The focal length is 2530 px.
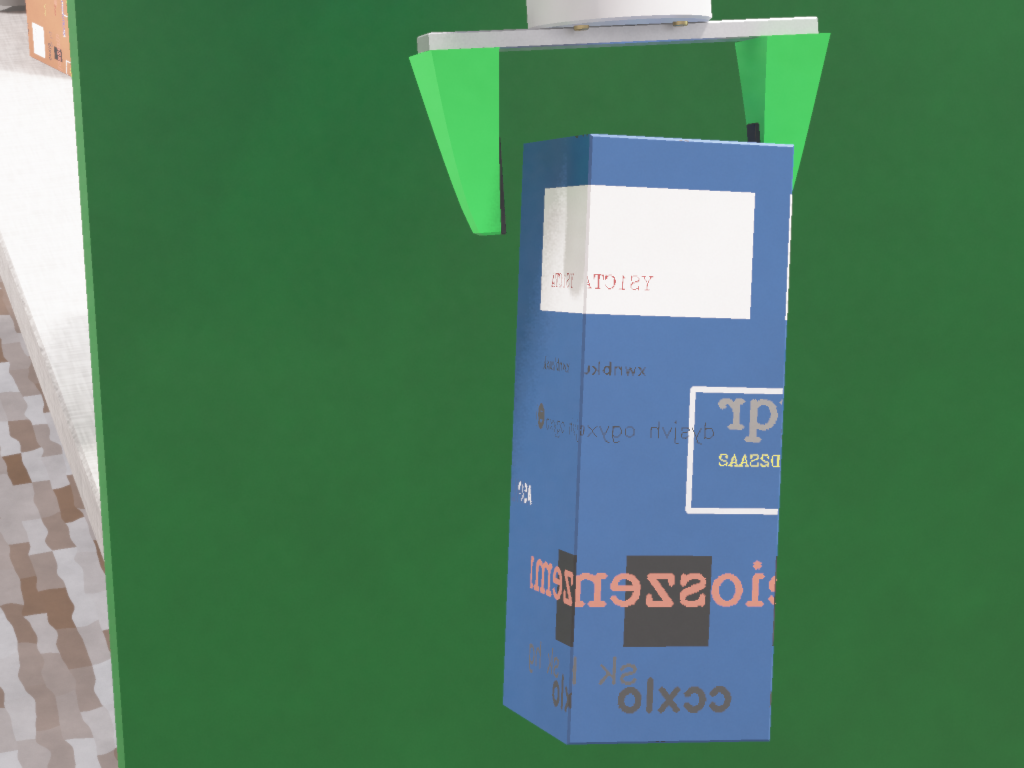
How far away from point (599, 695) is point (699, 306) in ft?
0.42

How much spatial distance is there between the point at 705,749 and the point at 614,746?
0.05m

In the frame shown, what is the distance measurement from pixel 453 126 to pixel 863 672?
19.91 inches

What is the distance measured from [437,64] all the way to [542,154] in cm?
5.8

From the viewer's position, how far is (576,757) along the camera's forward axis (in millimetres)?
1188

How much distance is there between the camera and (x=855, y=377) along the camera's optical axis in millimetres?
1138

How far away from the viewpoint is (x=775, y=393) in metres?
0.81

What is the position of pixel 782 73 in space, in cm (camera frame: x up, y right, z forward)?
(10.3, 9.0, 83.7)

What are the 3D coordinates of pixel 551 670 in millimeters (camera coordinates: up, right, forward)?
(-93, 13, 818)

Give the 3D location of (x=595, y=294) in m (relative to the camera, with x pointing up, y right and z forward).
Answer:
(0.028, 0.026, 0.795)

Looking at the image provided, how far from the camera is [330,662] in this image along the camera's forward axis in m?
1.12

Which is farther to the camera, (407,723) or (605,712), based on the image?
(407,723)

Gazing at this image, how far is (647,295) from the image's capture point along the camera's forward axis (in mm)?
800

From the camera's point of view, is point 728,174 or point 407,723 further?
point 407,723

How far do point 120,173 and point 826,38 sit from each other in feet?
0.96

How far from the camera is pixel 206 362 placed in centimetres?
102.7

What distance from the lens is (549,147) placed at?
83.4cm

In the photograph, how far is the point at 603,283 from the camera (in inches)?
31.32

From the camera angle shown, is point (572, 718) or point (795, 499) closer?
point (572, 718)

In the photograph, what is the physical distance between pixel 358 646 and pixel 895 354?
0.27 metres

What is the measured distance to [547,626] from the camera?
0.82m
